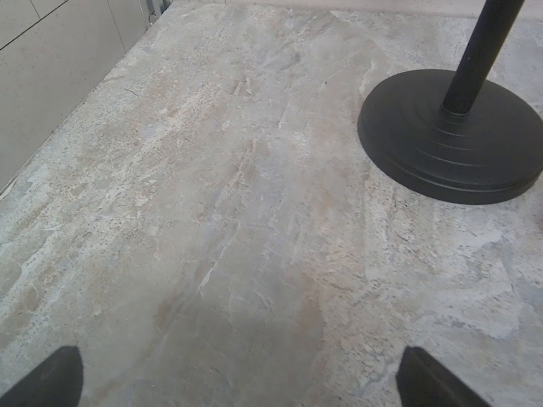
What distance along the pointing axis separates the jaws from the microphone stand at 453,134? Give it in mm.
146 mm more.
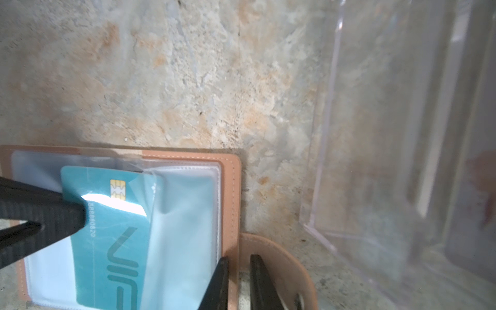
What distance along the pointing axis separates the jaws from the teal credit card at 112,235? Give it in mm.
12 mm more.
